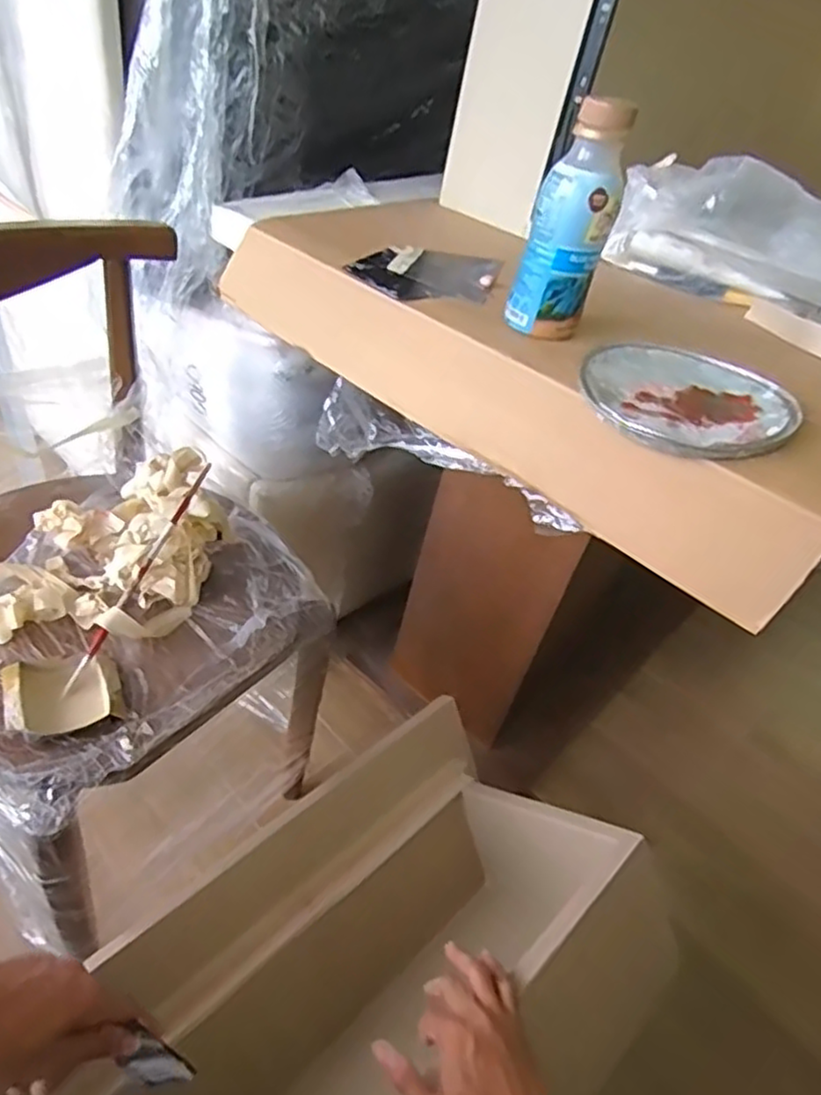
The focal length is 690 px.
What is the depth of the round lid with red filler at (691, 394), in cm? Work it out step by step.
Opposite edges: (579, 373), (796, 432)
Real size ≈ 17.1 cm
Apparent size = √((796 − 579)² + (432 − 373)²) = 225 px
Depth = focal length × real size ÷ apparent size = 690 × 17.1 ÷ 225 = 52.4 cm
